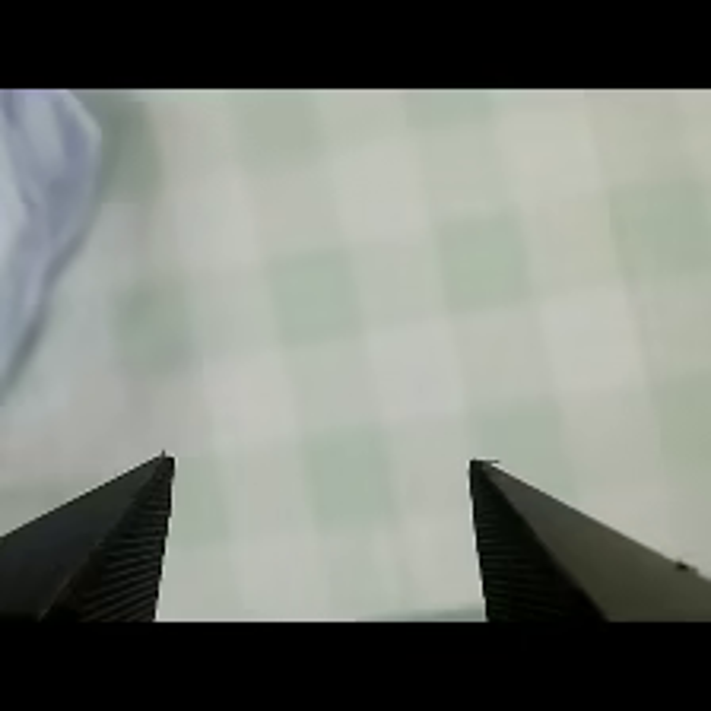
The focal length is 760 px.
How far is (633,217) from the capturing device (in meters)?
0.33

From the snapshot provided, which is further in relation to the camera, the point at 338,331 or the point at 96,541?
the point at 338,331

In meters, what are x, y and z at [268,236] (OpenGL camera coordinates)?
(-0.028, 0.059, -0.345)

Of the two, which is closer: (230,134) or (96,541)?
(96,541)

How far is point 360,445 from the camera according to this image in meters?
0.34

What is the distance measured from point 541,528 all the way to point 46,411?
30.9 centimetres

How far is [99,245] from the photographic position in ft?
1.17

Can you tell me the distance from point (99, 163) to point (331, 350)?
0.459ft

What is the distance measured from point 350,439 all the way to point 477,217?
11.3 centimetres

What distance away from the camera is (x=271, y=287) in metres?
0.34

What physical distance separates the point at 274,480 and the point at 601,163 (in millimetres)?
199

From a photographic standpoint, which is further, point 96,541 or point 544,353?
point 544,353

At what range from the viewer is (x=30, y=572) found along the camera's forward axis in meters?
0.08

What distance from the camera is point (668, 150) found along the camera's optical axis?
1.064 ft

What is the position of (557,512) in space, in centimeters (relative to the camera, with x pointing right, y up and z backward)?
(2.9, -1.9, -9.8)

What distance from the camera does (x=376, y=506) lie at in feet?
1.11

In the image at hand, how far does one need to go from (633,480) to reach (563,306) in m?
0.08

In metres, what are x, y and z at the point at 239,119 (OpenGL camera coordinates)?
(-0.042, 0.114, -0.348)

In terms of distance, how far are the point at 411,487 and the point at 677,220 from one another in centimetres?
16.1

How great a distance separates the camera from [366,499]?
1.113 feet

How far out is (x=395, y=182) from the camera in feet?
1.11
